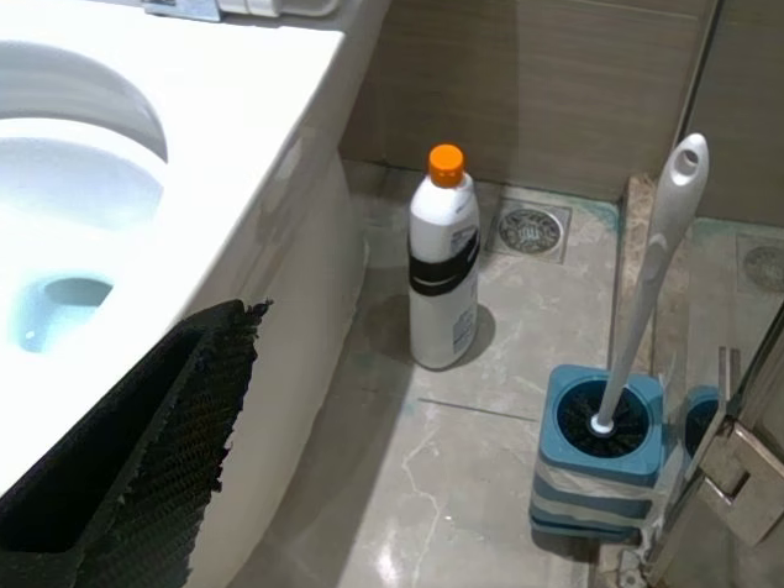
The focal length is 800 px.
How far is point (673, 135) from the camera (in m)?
0.925
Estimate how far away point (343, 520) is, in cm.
77.3
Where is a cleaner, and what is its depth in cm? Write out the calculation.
Pixel: (443, 263)
Opposite edges: (408, 256), (479, 256)
Apparent size = 479 - 408 = 71 px
Physical size: about 6.9 cm
Depth = focal length * physical size / apparent size = 800 * 6.9 / 71 = 77.7 cm
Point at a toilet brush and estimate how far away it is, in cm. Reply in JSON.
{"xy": [652, 263], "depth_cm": 49.7}
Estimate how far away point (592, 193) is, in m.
1.012
